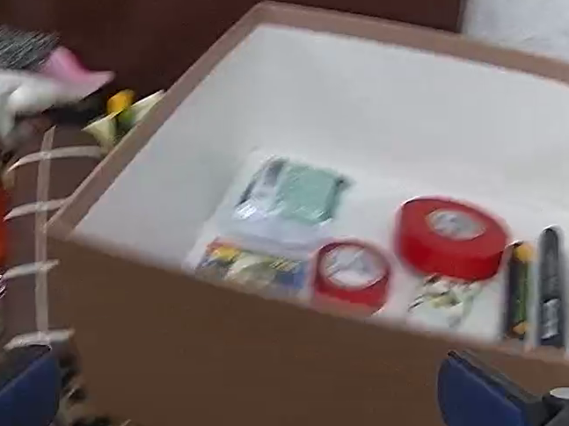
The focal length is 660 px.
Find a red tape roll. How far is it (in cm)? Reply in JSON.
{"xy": [444, 236], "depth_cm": 39.3}
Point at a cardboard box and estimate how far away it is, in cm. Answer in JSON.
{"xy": [312, 391], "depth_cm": 24.0}
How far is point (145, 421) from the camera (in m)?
0.299
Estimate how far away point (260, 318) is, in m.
0.223
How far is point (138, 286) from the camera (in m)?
0.237
